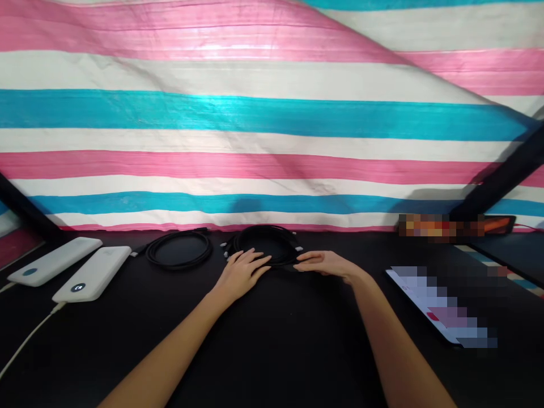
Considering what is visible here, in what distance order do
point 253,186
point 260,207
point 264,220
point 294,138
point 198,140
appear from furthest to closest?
point 264,220 → point 260,207 → point 253,186 → point 294,138 → point 198,140

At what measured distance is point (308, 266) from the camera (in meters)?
0.376

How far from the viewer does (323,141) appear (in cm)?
38.7

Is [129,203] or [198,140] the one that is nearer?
[198,140]

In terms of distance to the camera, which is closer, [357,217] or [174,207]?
[174,207]

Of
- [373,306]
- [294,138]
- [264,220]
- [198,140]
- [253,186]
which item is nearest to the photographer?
[373,306]

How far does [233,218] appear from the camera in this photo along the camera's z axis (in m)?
0.494

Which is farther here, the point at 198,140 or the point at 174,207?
the point at 174,207

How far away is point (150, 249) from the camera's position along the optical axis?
1.338 ft

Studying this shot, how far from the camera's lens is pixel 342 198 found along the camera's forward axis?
48.8cm

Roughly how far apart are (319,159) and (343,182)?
11.3 cm

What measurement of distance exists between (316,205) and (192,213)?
13.12 inches

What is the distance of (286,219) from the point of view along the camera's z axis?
529 mm

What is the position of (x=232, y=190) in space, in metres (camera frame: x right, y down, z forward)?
(-0.095, -0.042, 0.418)

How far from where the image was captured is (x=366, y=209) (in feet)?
1.707

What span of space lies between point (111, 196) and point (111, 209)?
0.055 m

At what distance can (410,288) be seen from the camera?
1.249ft

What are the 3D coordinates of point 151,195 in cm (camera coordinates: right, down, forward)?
(-29.8, -2.7, 41.2)

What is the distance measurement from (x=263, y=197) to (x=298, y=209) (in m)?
0.112

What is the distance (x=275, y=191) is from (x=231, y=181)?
0.109 m

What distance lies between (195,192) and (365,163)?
396 millimetres

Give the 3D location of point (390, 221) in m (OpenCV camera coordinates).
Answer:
(0.348, 0.069, 0.589)

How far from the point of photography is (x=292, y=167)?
0.422 m
